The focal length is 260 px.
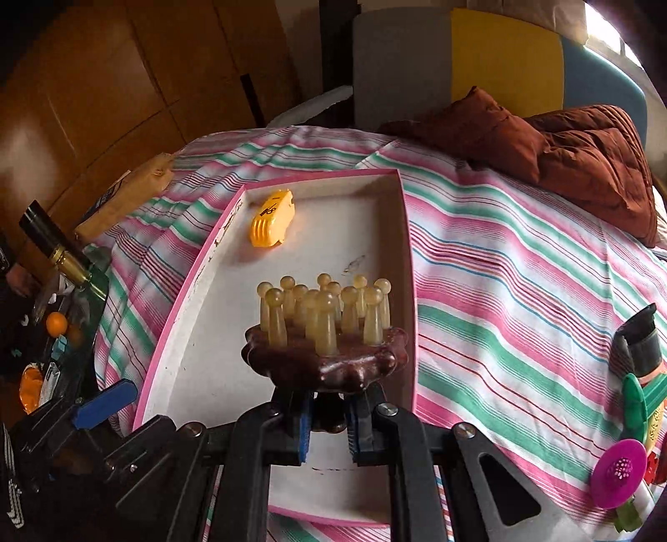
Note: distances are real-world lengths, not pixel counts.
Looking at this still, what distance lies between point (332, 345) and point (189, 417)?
0.16m

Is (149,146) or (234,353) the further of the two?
(149,146)

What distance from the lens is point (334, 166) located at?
31.8 centimetres

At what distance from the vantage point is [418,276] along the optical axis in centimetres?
20.6

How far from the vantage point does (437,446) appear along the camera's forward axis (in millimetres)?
64

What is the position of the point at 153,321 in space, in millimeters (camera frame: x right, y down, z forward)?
(-189, 33, 230)

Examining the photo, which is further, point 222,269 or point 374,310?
point 222,269

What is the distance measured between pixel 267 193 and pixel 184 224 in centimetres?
13.8

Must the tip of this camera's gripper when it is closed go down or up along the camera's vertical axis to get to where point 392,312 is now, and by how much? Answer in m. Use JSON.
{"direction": "up", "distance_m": 0.021}

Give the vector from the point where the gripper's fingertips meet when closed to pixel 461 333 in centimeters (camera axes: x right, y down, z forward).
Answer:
(9.1, -0.7, 2.8)

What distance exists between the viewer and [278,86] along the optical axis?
948mm

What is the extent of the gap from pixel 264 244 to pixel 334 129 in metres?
0.33

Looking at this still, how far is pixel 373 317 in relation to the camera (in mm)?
84

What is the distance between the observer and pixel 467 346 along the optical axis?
150 millimetres

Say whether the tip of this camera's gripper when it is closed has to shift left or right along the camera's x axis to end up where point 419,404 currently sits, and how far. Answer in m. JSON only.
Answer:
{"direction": "right", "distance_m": 0.056}

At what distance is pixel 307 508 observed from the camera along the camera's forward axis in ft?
0.37

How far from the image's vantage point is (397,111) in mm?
717

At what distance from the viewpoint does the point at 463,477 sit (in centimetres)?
4.7

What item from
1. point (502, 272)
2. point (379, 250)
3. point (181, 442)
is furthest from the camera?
point (379, 250)

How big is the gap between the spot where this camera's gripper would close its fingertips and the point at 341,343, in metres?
0.05

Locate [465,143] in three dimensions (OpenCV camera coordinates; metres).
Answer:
(0.184, -0.197, 0.264)

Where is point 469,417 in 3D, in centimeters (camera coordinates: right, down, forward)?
(8.5, 7.6, 12.3)

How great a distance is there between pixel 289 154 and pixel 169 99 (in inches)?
29.46

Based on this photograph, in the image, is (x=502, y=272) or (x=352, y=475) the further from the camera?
(x=502, y=272)

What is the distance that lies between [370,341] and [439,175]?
11.04 inches

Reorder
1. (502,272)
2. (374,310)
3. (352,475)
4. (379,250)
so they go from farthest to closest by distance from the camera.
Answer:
(379,250)
(502,272)
(352,475)
(374,310)

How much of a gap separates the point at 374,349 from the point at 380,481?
0.10m
